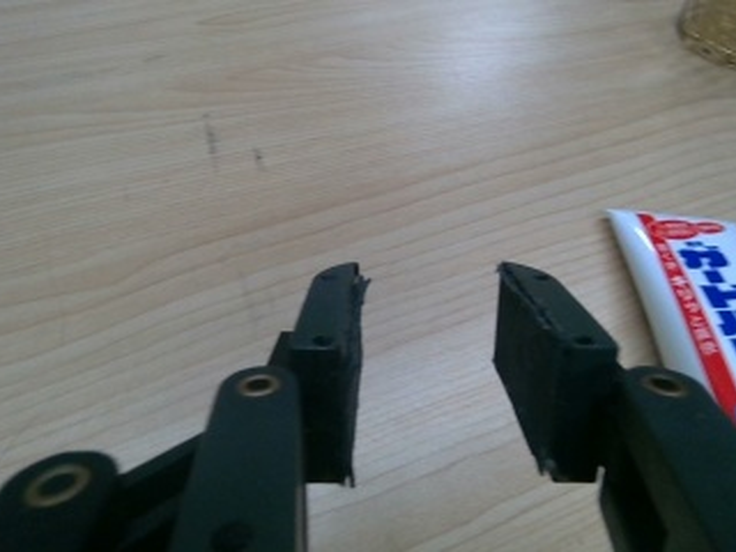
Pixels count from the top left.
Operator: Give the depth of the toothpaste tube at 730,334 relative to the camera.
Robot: 0.173 metres or so.
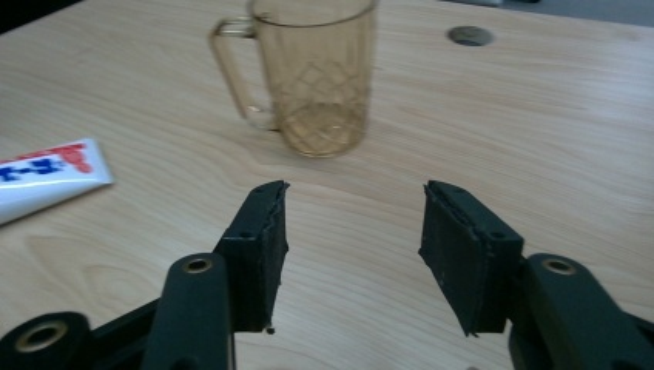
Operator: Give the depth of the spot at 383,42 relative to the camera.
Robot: 0.366 metres or so.
